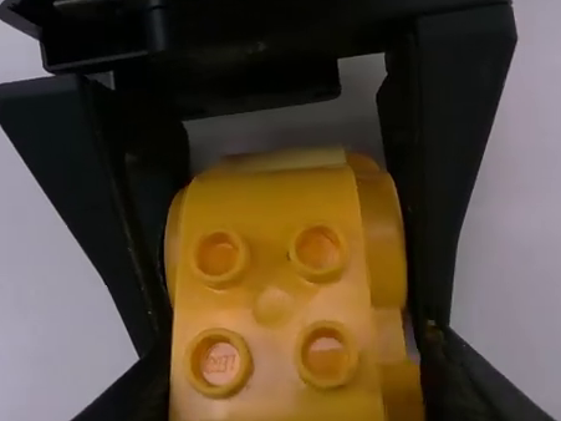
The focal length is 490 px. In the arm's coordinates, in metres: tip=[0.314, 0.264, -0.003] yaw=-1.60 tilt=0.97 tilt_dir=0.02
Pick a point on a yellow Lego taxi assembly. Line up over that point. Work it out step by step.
Yellow Lego taxi assembly: pixel (271, 339)
Spot straight below the gripper: (311, 350)
Gap right in the picture ~ -0.005 m
Gap up in the picture ~ -0.001 m
Picture right, in the arm's axes = (cos(yaw), sin(yaw)) = (cos(-1.60), sin(-1.60)) = (-0.029, -1.000)
Picture up, in the arm's axes = (-sin(yaw), cos(yaw)) = (1.000, -0.029)
Move = gap right * picture right + gap up * picture up = -0.005 * (-0.029, -1.000) + (-0.001) * (1.000, -0.029) = (-0.001, 0.005) m
Goal = tip + move = (0.314, 0.264) + (-0.001, 0.005) = (0.313, 0.269) m
Length of the move = sqrt((-0.001)**2 + 0.005**2) = 0.005 m
Lined up before the move (within 0.02 m)? 0.005 < 0.02, so yes
